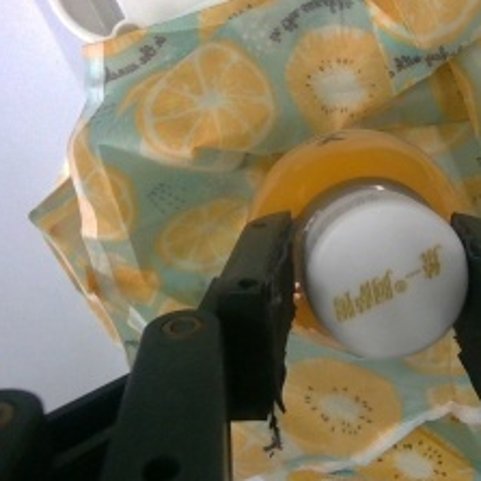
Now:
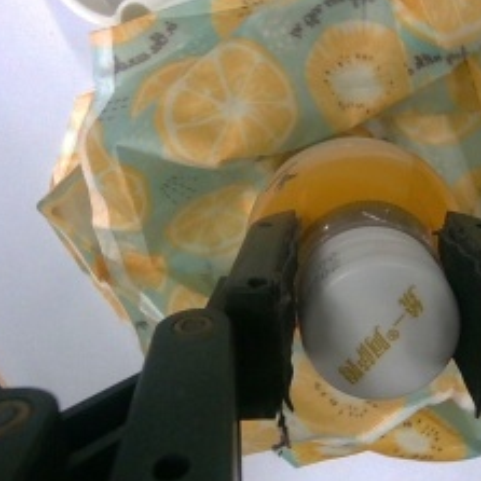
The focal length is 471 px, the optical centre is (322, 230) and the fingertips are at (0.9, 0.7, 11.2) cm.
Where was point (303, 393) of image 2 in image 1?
[292, 407]
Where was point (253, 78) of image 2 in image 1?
[229, 73]
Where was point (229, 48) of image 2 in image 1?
[209, 48]
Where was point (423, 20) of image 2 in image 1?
[400, 23]
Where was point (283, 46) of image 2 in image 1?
[262, 49]
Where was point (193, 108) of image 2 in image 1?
[171, 103]
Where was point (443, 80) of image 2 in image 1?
[426, 86]
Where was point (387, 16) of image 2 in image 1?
[364, 20]
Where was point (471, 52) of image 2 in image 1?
[450, 54]
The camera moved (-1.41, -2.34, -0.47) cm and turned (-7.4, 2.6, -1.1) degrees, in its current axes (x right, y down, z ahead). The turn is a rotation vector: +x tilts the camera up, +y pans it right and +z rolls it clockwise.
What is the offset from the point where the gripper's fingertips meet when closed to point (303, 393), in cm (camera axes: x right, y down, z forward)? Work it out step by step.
In image 1: (292, 407)
Lens distortion: small
Without the rotation = (292, 407) rotated by (7.4, -2.6, 1.1) degrees = (269, 340)
Parallax in y = 340 - 393 = -53 px
Pixels from centre = 340 - 230 = 110 px
Depth = (focal length * move down - pixels from centre * move ahead) / parallax = (471 * (-2.34) - 110 * (-0.47)) / (-53) = (-1102.14 - (-51.7)) / (-53) = -1050.44 / (-53) = 19.8 cm
Right of the camera = (x - centre x) * depth / focal length = (303 - 322) * 19.8 / 471 = -0.8 cm
Down from the camera = (y - centre y) * depth / focal length = (393 - 230) * 19.8 / 471 = 6.9 cm
Offset = (right, down, depth) - fingertips = (-0.8, 6.9, 19.8) - (0.9, 0.7, 11.2) = (-1.7, 6.2, 8.6) cm
Is that point where the fingertips would close? no
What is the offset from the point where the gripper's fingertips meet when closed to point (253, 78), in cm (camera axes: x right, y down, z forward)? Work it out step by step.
In image 1: (229, 73)
Lens distortion: small
Without the rotation = (229, 73) rotated by (7.4, -2.6, 1.1) degrees = (205, -2)
Parallax in y = -2 - 78 = -80 px
Pixels from centre = -2 - 230 = -232 px
Depth = (focal length * move down - pixels from centre * move ahead) / parallax = (471 * (-2.34) - (-232) * (-0.47)) / (-80) = (-1102.14 - 109.04) / (-80) = -1211.18 / (-80) = 15.1 cm
Right of the camera = (x - centre x) * depth / focal length = (253 - 322) * 15.1 / 471 = -2.2 cm
Down from the camera = (y - centre y) * depth / focal length = (78 - 230) * 15.1 / 471 = -4.9 cm
Offset = (right, down, depth) - fingertips = (-2.2, -4.9, 15.1) - (0.9, 0.7, 11.2) = (-3.1, -5.6, 3.9) cm
Is that point where the fingertips would close? no
